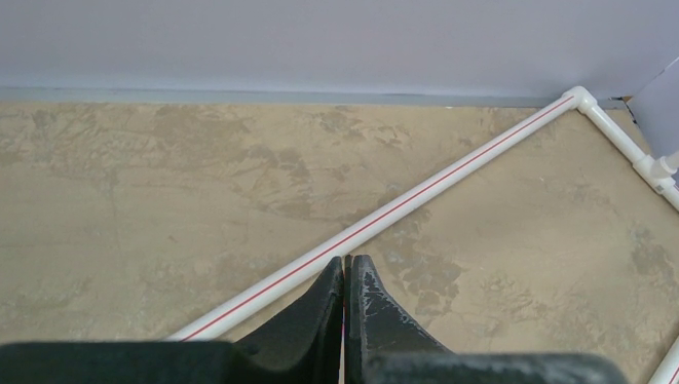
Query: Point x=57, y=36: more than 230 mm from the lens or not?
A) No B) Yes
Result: B
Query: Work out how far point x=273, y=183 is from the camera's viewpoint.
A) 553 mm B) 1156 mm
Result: A
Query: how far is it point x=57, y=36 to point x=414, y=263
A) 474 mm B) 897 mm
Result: A
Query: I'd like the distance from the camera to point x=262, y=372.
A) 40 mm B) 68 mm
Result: A
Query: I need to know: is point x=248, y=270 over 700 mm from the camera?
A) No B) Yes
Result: A
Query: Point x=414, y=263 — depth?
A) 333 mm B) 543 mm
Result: B
